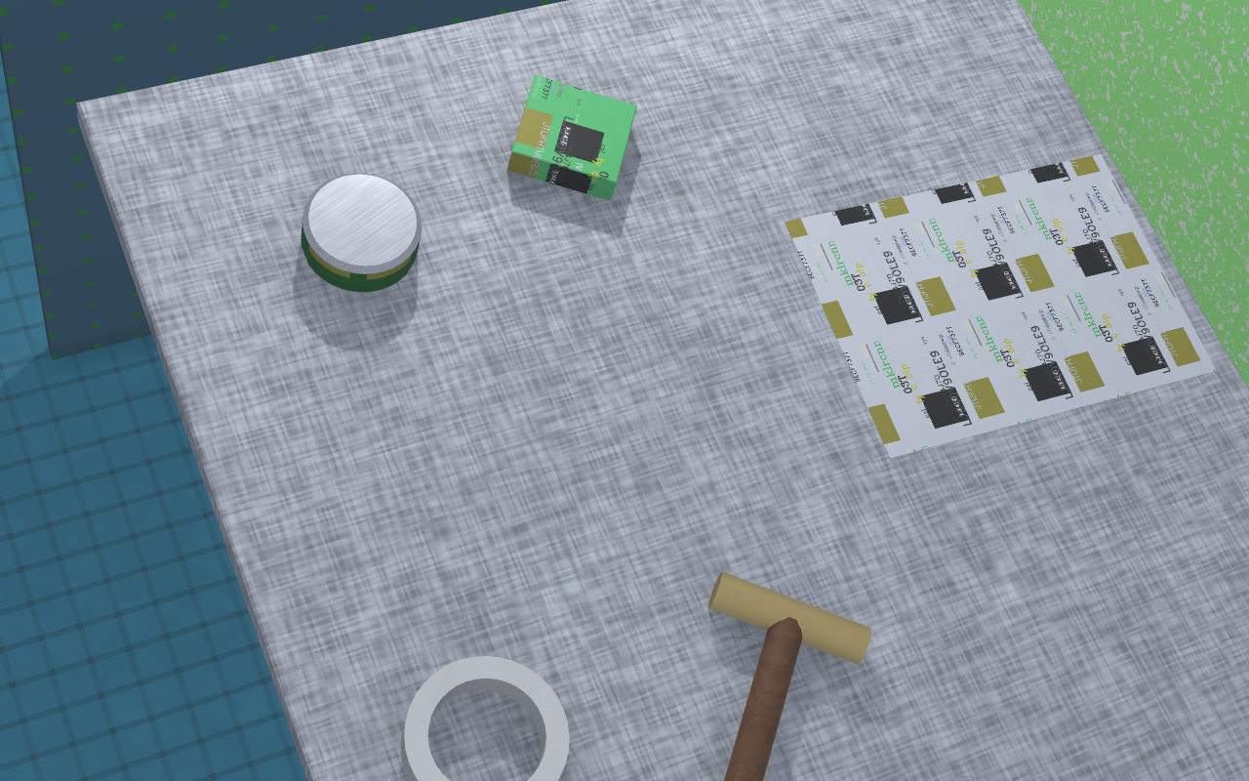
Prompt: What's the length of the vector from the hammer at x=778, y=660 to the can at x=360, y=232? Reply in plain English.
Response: Best guess: 42 cm.

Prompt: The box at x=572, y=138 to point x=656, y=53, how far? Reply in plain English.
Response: That's roughly 14 cm.

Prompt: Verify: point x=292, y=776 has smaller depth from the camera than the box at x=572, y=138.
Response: No

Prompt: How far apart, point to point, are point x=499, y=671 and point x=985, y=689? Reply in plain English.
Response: Somewhere around 35 cm.

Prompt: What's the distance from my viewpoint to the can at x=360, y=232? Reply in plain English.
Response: Maybe 129 cm.

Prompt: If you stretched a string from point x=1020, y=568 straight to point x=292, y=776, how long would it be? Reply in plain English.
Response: Around 102 cm.

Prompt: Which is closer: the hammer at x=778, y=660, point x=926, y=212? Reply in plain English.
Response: It looks like the hammer at x=778, y=660 is nearer.

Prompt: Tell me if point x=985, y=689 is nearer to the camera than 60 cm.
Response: No

